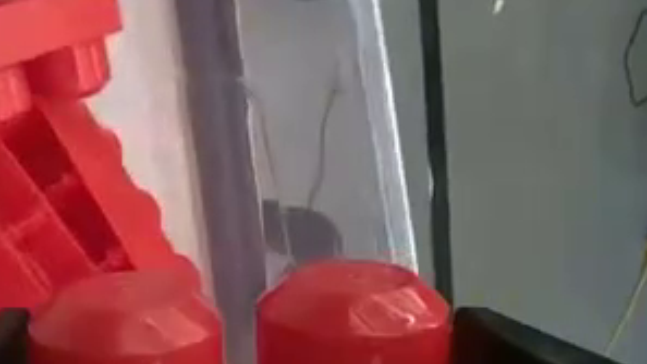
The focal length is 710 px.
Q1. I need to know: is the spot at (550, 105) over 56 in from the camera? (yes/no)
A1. Yes.

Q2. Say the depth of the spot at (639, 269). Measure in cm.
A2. It's 284.6 cm away.

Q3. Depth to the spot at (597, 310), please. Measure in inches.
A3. 105.0 in, roughly.

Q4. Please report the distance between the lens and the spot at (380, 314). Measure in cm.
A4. The spot at (380, 314) sits about 9.4 cm away.

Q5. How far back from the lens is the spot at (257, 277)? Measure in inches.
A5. It's 14.8 in away.

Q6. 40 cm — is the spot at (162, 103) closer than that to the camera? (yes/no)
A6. Yes.

